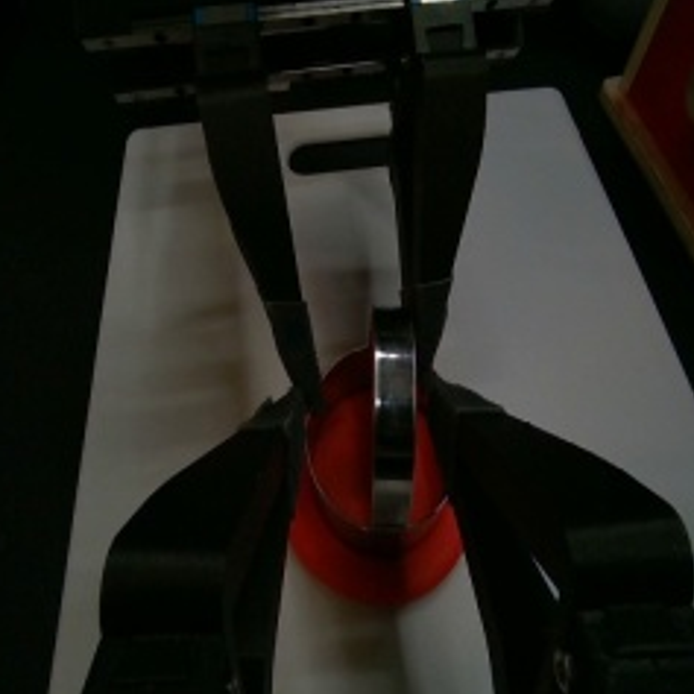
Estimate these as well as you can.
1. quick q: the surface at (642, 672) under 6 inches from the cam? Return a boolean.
true
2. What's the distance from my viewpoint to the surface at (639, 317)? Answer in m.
0.230 meters
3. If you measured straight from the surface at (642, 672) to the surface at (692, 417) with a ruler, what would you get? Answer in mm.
184 millimeters
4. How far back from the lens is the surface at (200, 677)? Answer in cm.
6.6 centimeters
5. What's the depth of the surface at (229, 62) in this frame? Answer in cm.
12.4 centimeters
